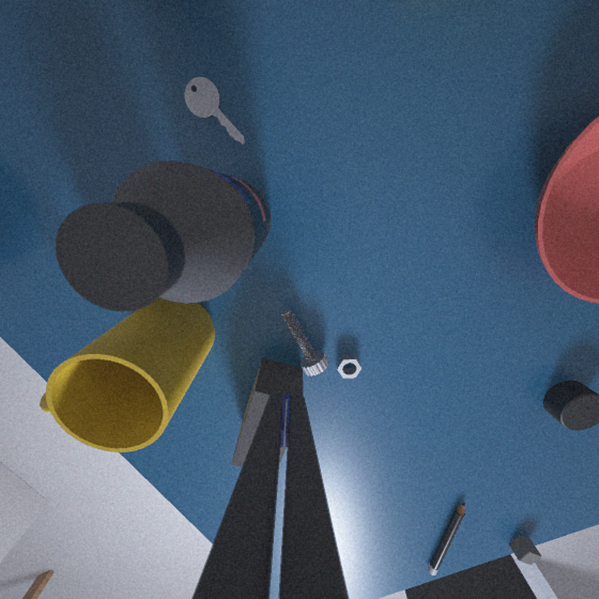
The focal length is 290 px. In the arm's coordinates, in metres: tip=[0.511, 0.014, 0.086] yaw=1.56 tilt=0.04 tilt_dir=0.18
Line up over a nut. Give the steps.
Nut: at (351, 370)
Spot straight below the gripper: (291, 316)
Gap right in the picture ≈ 0.056 m
Gap up in the picture ≈ -0.057 m
Picture right, in the arm's axes = (cos(yaw), sin(yaw)) = (cos(1.56), sin(1.56)) = (0.011, 1.000)
Picture up, in the arm's axes = (-sin(yaw), cos(yaw)) = (-1.000, 0.011)
Move = gap right * picture right + gap up * picture up = 0.056 * (0.011, 1.000) + (-0.057) * (-1.000, 0.011) = (0.058, 0.055) m
Goal = tip + move = (0.511, 0.014) + (0.058, 0.055) = (0.569, 0.069) m
Distance to move = sqrt(0.058^2 + 0.055^2) = 0.080 m
Lined up already (within 0.02 m)? 0.080 >= 0.02, so no
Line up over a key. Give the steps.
Key: at (209, 104)
Spot straight below the gripper: (291, 316)
Gap right in the picture ≈ -0.059 m
Gap up in the picture ≈ 0.152 m
Picture right, in the arm's axes = (cos(yaw), sin(yaw)) = (cos(1.56), sin(1.56)) = (0.011, 1.000)
Picture up, in the arm's axes = (-sin(yaw), cos(yaw)) = (-1.000, 0.011)
Move = gap right * picture right + gap up * picture up = -0.059 * (0.011, 1.000) + 0.152 * (-1.000, 0.011) = (-0.153, -0.057) m
Goal = tip + move = (0.511, 0.014) + (-0.153, -0.057) = (0.358, -0.043) m
Distance to move = sqrt((-0.153)^2 + (-0.057)^2) = 0.163 m
Lined up already (within 0.02 m)? 0.163 >= 0.02, so no
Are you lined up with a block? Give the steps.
Block: at (266, 385)
Spot straight below the gripper: (291, 316)
Gap right in the picture ≈ -0.018 m
Gap up in the picture ≈ -0.050 m
Picture right, in the arm's axes = (cos(yaw), sin(yaw)) = (cos(1.56), sin(1.56)) = (0.011, 1.000)
Picture up, in the arm's axes = (-sin(yaw), cos(yaw)) = (-1.000, 0.011)
Move = gap right * picture right + gap up * picture up = -0.018 * (0.011, 1.000) + (-0.050) * (-1.000, 0.011) = (0.050, -0.019) m
Goal = tip + move = (0.511, 0.014) + (0.050, -0.019) = (0.561, -0.005) m
Distance to move = sqrt(0.050^2 + (-0.019)^2) = 0.053 m
Lined up (within 0.02 m)? 0.053 >= 0.02, so no
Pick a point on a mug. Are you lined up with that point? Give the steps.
Mug: at (120, 393)
Spot straight below the gripper: (291, 316)
Gap right in the picture ≈ -0.124 m
Gap up in the picture ≈ -0.044 m
Picture right, in the arm's axes = (cos(yaw), sin(yaw)) = (cos(1.56), sin(1.56)) = (0.011, 1.000)
Picture up, in the arm's axes = (-sin(yaw), cos(yaw)) = (-1.000, 0.011)
Move = gap right * picture right + gap up * picture up = -0.124 * (0.011, 1.000) + (-0.044) * (-1.000, 0.011) = (0.043, -0.124) m
Goal = tip + move = (0.511, 0.014) + (0.043, -0.124) = (0.554, -0.110) m
Distance to move = sqrt(0.043^2 + (-0.124)^2) = 0.131 m
Lined up (within 0.02 m)? 0.131 >= 0.02, so no
